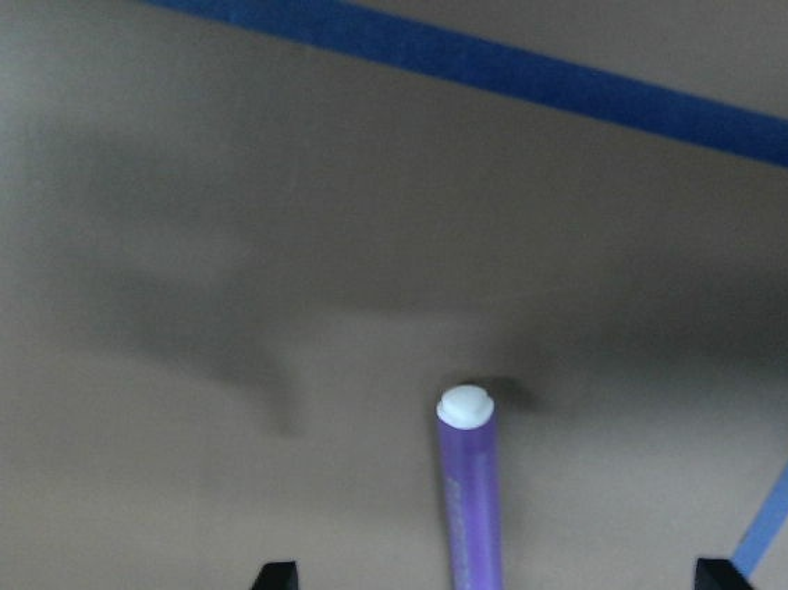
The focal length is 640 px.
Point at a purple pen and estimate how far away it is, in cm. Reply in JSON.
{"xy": [465, 411], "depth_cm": 17.1}
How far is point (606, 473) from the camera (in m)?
0.192
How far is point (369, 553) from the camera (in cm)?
20.5
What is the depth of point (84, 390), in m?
0.175
